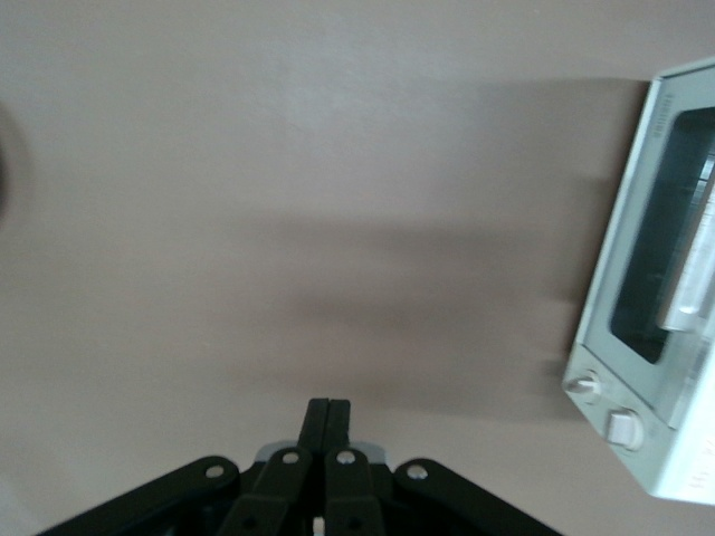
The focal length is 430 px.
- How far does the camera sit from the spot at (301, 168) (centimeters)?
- about 48.4 cm
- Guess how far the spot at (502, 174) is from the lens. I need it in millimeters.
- about 485 mm
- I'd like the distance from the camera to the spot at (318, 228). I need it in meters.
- about 0.503 m
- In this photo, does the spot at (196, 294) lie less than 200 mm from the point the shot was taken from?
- no
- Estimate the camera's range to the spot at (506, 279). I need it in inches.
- about 20.4 in
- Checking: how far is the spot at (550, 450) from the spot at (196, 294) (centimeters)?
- about 51.3 cm
